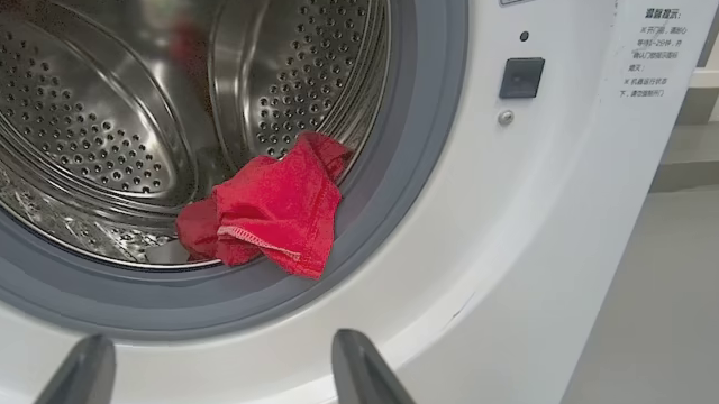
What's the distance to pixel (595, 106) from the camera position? Around 13.5 inches.
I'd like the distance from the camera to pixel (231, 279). Around 14.7 inches.
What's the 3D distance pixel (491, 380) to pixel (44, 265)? Around 13.0 inches.
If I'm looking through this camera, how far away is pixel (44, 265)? Around 13.4 inches.
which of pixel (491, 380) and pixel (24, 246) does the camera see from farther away Pixel (491, 380).
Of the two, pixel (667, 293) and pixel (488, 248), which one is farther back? Pixel (667, 293).
